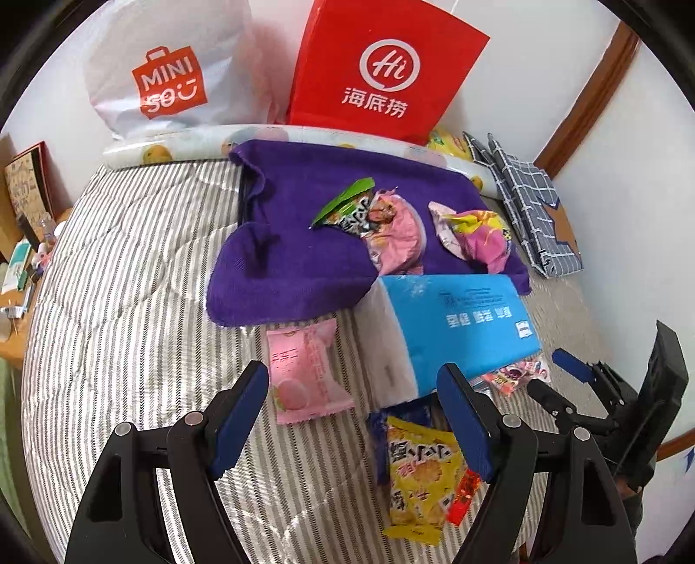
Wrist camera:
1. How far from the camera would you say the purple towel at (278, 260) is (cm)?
~22.7 cm
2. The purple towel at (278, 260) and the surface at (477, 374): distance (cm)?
~18.6 cm
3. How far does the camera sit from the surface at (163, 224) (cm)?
~21.3 cm
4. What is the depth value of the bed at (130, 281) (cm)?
~17.5 cm
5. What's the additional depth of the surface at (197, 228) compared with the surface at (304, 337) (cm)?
~4.4 cm
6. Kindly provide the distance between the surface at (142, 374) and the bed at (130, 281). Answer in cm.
~8.6 cm
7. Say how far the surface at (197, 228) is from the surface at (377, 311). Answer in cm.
~18.8 cm
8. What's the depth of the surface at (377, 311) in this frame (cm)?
~19.0 cm
